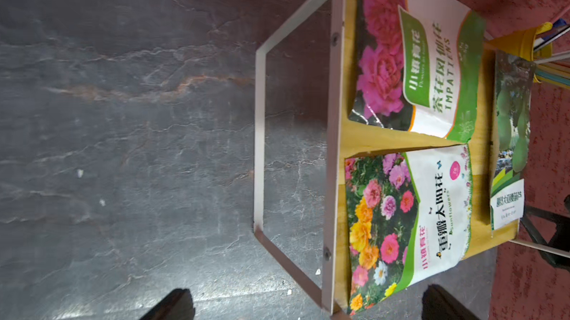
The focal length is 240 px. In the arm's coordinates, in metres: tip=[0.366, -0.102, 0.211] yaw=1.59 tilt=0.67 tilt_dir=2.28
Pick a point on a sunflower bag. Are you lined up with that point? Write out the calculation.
Sunflower bag: pixel (411, 216)
Spot straight below the gripper: (212, 201)
Offset right in the image ≈ 0.114 m
Offset up in the image ≈ 0.006 m (measured in the arm's xy plane; from this camera angle, the point appears below the landing spot)
Image right, in the arm's axes = (cos(yaw), sin(yaw)) = (cos(1.59), sin(1.59)) = (-0.019, 1.000)
Image up, in the arm's axes = (-sin(yaw), cos(yaw)) = (-1.000, -0.019)
Move = offset right × image right + offset up × image up = 0.114 × (-0.019, 1.000) + 0.006 × (-1.000, -0.019) = (-0.008, 0.114) m
Goal = tip + move = (0.366, -0.102) + (-0.008, 0.114) = (0.358, 0.012) m
Length of the move = √((-0.008)² + 0.114²) = 0.114 m
Lined up (within 0.02 m)? 0.114 ≥ 0.02, so no
